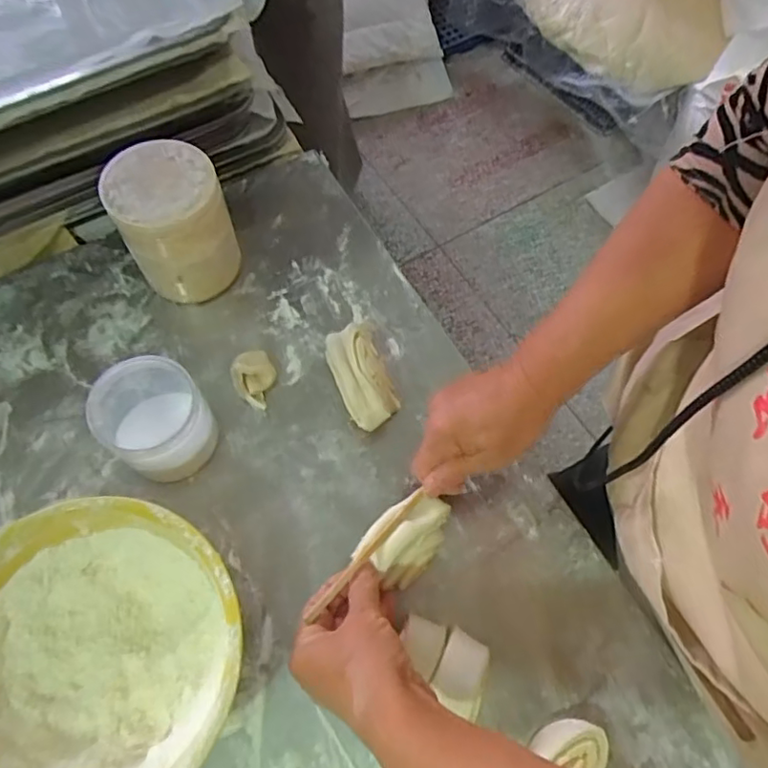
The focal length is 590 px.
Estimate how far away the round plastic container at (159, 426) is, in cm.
50.2
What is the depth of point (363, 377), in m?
0.523
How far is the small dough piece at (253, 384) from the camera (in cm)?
55.3
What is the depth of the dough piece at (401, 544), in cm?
47.5
